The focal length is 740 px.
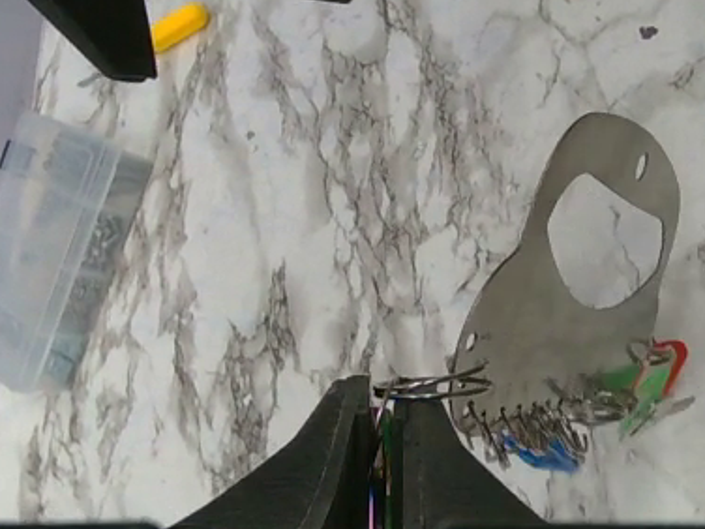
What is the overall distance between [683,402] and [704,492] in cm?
4.0

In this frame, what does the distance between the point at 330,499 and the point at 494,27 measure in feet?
1.275

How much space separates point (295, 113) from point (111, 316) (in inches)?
8.52

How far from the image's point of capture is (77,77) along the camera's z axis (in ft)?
2.236

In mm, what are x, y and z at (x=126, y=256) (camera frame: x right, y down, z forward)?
(-173, -6, 586)

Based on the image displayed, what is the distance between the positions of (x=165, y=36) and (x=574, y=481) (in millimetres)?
455

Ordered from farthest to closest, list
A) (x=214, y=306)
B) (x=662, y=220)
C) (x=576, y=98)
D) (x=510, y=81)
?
(x=214, y=306) > (x=510, y=81) > (x=576, y=98) > (x=662, y=220)

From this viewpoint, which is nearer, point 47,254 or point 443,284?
point 443,284

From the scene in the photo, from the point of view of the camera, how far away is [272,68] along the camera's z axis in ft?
1.746

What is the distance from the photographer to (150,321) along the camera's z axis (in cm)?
55.3

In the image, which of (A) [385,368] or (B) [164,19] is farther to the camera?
(B) [164,19]

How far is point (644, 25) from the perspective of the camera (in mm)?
372

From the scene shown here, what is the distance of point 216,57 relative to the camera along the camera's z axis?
0.572 meters

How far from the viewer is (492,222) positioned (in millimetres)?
400

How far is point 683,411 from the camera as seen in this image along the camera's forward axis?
31.9 cm

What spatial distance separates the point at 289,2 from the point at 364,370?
0.274 metres

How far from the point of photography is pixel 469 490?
0.087m

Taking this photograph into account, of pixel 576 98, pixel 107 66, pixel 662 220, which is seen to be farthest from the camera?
pixel 576 98

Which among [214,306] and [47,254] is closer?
[214,306]

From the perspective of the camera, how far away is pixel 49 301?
57.3 cm

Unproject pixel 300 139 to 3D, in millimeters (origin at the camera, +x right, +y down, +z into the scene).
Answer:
(-33, -82, 500)

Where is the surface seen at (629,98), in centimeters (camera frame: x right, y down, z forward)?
(14.1, -8.5, 36.8)

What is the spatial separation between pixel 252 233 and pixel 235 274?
0.100 feet
